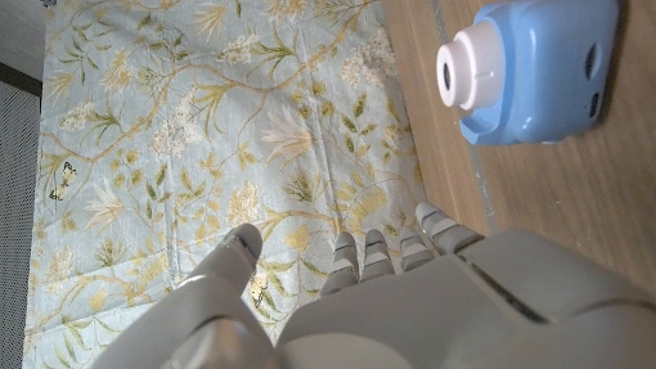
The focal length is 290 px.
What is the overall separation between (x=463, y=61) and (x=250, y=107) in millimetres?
509

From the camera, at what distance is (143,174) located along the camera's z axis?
24.55 inches

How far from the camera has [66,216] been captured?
0.64 metres

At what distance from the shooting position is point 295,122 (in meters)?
0.56

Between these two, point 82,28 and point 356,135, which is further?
point 82,28

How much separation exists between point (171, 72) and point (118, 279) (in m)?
0.42

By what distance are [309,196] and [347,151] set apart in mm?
104

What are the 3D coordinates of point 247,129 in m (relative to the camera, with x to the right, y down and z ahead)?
(-0.156, -0.098, 0.572)

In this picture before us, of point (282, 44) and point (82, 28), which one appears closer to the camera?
point (282, 44)

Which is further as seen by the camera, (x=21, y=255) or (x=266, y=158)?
(x=21, y=255)

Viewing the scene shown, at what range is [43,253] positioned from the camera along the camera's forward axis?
62.2 centimetres

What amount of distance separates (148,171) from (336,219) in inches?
16.75

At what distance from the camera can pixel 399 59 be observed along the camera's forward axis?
0.52 m

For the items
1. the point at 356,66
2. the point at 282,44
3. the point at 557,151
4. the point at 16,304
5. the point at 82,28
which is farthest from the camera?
the point at 16,304

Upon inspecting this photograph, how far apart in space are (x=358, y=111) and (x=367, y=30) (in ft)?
0.53

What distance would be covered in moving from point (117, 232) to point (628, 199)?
2.432ft

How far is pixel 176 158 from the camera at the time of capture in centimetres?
60.8

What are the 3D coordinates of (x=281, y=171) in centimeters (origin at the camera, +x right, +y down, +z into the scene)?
(-8.5, -2.0, 52.7)

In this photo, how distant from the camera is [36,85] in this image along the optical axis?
1.38 metres

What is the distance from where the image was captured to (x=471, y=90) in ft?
0.45

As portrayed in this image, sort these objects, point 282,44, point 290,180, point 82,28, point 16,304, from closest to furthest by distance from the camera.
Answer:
point 290,180, point 282,44, point 82,28, point 16,304

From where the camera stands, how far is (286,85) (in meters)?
0.60

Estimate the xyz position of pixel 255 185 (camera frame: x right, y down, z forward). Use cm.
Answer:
(-13.4, 0.3, 53.3)
